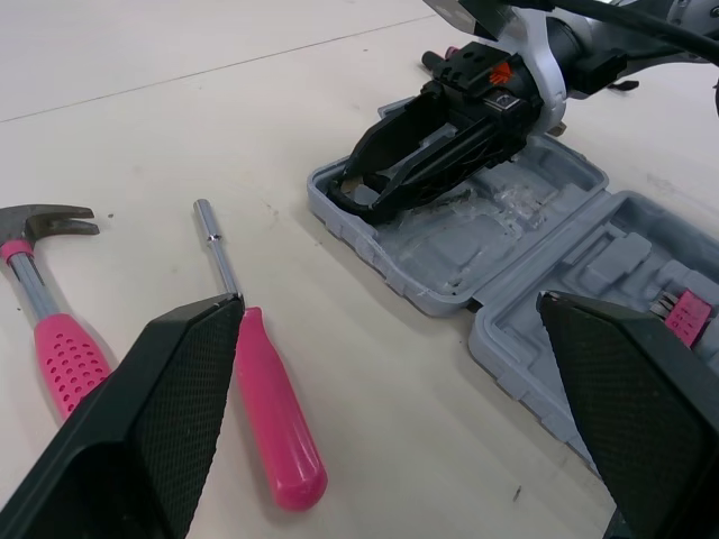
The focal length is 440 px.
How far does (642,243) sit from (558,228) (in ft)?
0.174

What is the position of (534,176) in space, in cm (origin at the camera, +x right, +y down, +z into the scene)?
(13.1, -7.0, 32.7)

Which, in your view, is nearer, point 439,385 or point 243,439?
point 243,439

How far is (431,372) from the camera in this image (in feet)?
0.704

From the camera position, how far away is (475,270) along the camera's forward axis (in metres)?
0.253

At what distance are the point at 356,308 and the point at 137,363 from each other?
0.169 m

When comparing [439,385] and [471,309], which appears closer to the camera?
[439,385]

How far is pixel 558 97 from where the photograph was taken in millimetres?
228

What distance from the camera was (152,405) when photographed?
0.201 ft

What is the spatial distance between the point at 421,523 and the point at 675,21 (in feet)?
0.898

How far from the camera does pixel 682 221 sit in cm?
29.4

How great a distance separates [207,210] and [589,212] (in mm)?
245

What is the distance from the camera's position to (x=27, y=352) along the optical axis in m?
0.189

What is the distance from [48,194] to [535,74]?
0.914ft

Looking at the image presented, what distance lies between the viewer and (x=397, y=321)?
23.1cm

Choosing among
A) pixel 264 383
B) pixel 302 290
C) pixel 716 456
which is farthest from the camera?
pixel 302 290

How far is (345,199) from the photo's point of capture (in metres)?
0.256

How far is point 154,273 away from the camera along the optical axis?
0.750 feet

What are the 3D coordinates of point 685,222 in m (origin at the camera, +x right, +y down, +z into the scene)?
(0.221, -0.032, 0.293)

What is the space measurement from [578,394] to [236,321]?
7.2 cm

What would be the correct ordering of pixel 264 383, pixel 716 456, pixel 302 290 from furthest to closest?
pixel 302 290 → pixel 264 383 → pixel 716 456

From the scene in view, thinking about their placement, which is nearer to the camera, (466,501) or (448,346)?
(466,501)

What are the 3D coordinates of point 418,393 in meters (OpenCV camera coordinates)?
(0.028, 0.058, 0.207)
